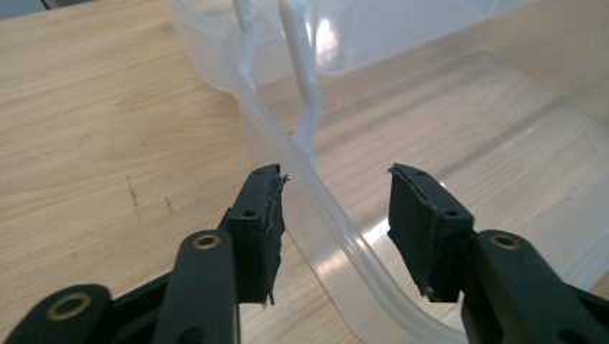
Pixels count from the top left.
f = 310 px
closer: the point at [549, 283] or the point at [536, 129]: the point at [549, 283]
camera depth of the point at [441, 297]: 7.9cm
d_depth(the point at [456, 53], the point at [562, 263]): 12.8cm
the point at [141, 20] depth value: 34.2cm
3D distance between the point at [456, 53] and the point at [441, 297]: 33.3cm
measured distance the point at [549, 283] to the point at [536, 129]: 28.5cm
